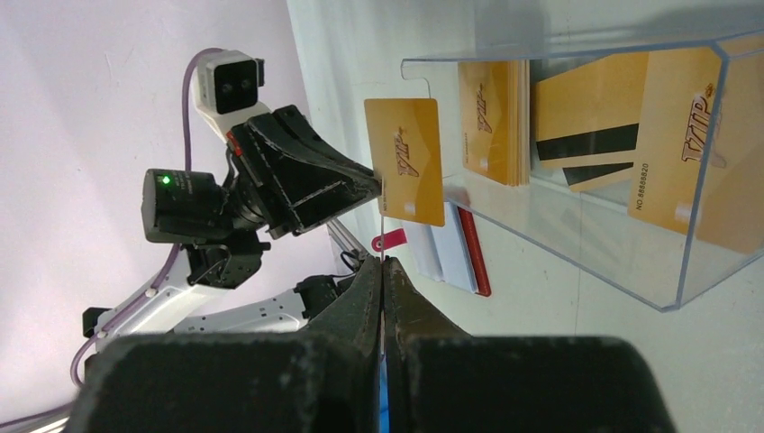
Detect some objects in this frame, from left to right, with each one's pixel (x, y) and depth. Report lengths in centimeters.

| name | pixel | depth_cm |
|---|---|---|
| red key tag | [396, 237] | 51.9 |
| clear acrylic box | [665, 270] | 20.3 |

